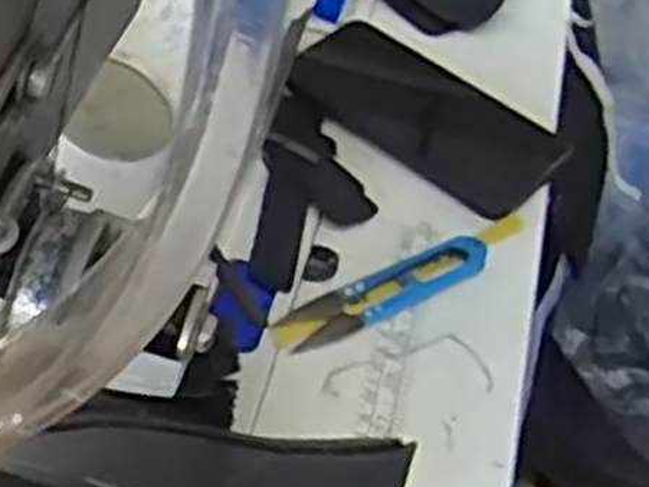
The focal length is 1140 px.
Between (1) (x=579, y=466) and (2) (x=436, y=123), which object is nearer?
(2) (x=436, y=123)

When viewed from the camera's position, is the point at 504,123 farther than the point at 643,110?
No

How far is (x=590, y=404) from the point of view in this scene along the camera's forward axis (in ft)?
2.85

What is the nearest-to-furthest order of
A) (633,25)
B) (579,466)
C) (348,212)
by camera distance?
(348,212) → (579,466) → (633,25)

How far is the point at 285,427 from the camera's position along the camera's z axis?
1.645ft

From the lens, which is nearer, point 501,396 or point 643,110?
point 501,396

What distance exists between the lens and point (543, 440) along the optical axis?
910 mm

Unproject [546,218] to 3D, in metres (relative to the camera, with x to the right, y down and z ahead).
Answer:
(0.118, -0.013, 0.608)

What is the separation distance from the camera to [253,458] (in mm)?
354

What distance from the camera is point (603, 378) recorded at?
2.814 ft

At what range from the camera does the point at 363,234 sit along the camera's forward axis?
586mm

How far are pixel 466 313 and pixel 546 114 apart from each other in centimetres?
15.4

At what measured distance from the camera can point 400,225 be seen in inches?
23.28

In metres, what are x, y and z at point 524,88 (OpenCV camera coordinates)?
(0.117, -0.091, 0.666)

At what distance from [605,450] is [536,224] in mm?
334

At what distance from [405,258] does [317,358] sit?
0.249 feet

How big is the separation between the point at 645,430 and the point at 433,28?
1.209 feet

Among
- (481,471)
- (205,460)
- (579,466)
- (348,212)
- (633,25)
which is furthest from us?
(633,25)

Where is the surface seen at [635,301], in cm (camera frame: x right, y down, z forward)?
(23.8, 4.4, 87.5)

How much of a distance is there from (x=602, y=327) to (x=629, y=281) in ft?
0.15

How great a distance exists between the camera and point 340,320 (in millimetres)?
541

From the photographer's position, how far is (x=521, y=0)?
727 millimetres

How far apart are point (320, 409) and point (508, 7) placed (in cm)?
32.3
